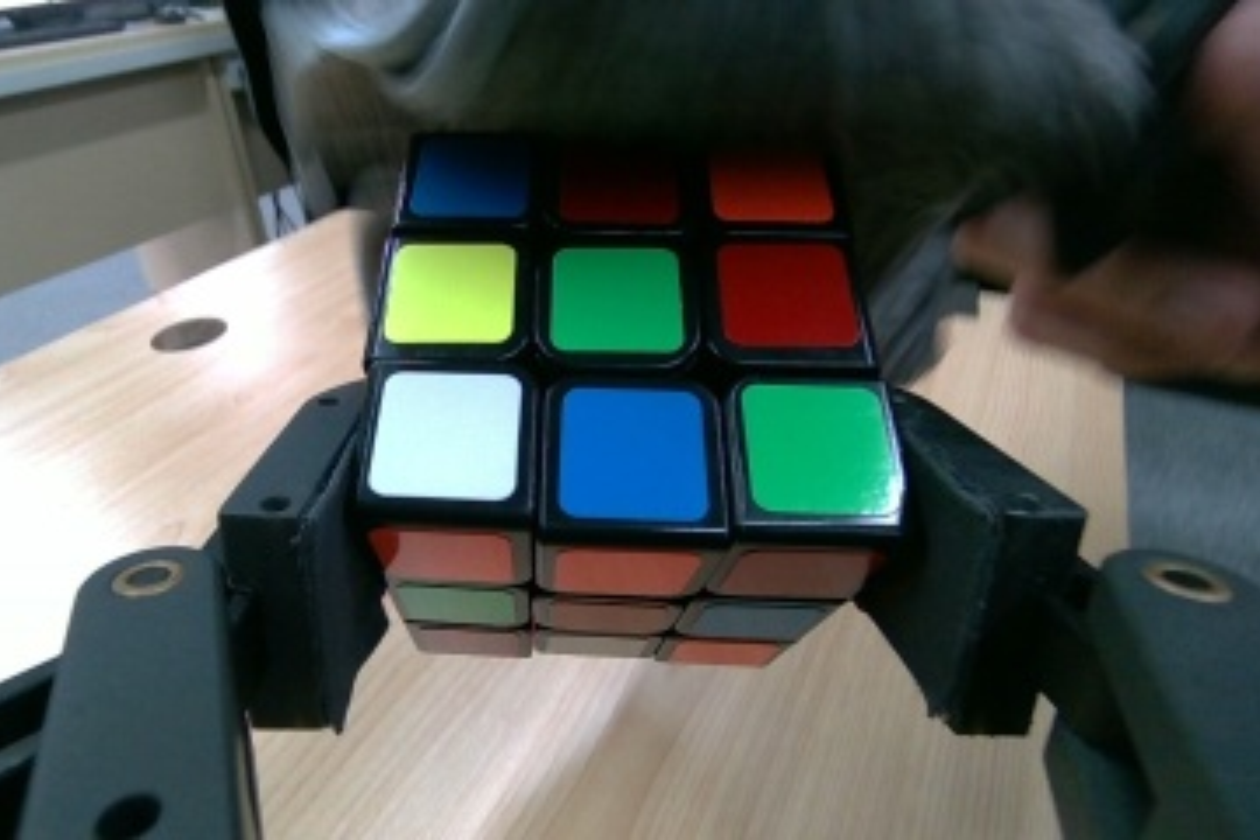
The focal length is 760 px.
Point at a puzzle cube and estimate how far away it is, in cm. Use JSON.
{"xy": [631, 330], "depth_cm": 9.0}
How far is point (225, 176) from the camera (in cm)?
183.5
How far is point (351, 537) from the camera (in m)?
0.09
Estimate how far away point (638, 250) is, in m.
0.10
